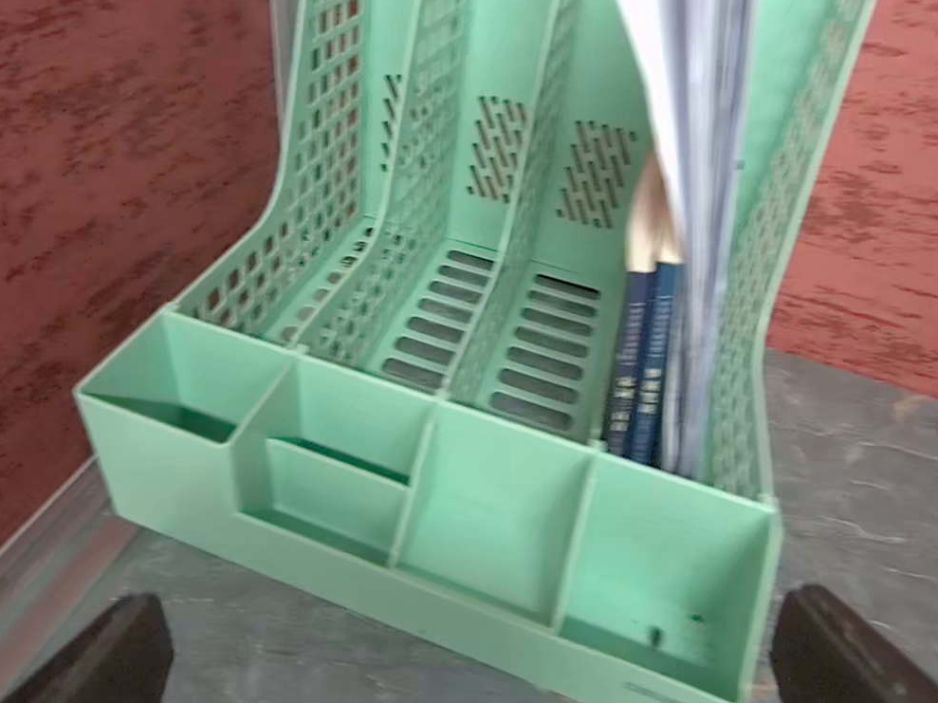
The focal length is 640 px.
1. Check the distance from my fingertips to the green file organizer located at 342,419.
approx. 25.6 centimeters
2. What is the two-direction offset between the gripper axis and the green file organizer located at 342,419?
left: 6.9 centimeters, down: 13.7 centimeters
